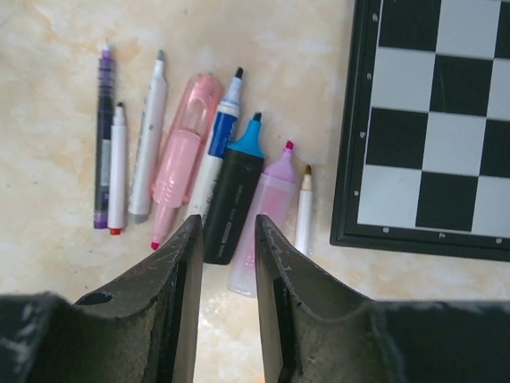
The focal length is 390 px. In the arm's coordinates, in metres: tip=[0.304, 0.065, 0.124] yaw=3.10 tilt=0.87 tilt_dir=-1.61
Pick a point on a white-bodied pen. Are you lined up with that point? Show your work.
White-bodied pen: at (151, 123)
Spot straight below the gripper: (230, 204)
Offset right in the picture ~ -0.051 m
Offset up in the picture ~ 0.050 m
Picture right, in the arm's axes = (cos(yaw), sin(yaw)) = (cos(3.10), sin(3.10)) = (-0.999, 0.042)
Picture up, in the arm's axes = (-sin(yaw), cos(yaw)) = (-0.042, -0.999)
Move = offset right * picture right + offset up * picture up = -0.051 * (-0.999, 0.042) + 0.050 * (-0.042, -0.999) = (0.049, -0.052) m
Goal = tip + move = (0.304, 0.065) + (0.049, -0.052) = (0.353, 0.013) m
Length of the move = sqrt(0.049**2 + (-0.052)**2) = 0.071 m
Lined up (within 0.02 m)? 0.071 >= 0.02, so no
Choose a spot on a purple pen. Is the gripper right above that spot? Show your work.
Purple pen: at (106, 58)
Spot straight below the gripper: (230, 204)
Offset right in the picture ~ -0.081 m
Offset up in the picture ~ 0.092 m
Picture right, in the arm's axes = (cos(yaw), sin(yaw)) = (cos(3.10), sin(3.10)) = (-0.999, 0.042)
Picture up, in the arm's axes = (-sin(yaw), cos(yaw)) = (-0.042, -0.999)
Move = offset right * picture right + offset up * picture up = -0.081 * (-0.999, 0.042) + 0.092 * (-0.042, -0.999) = (0.077, -0.095) m
Goal = tip + move = (0.304, 0.065) + (0.077, -0.095) = (0.381, -0.030) m
Length of the move = sqrt(0.077**2 + (-0.095)**2) = 0.122 m
Lined up (within 0.02 m)? 0.122 >= 0.02, so no
